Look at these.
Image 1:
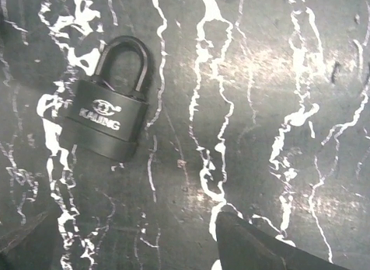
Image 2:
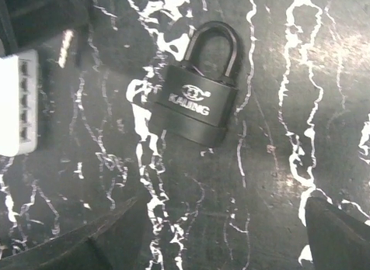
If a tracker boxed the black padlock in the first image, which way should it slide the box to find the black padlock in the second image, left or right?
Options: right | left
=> right
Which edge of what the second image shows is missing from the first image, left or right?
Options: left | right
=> left
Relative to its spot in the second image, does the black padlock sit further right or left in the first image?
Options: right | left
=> left
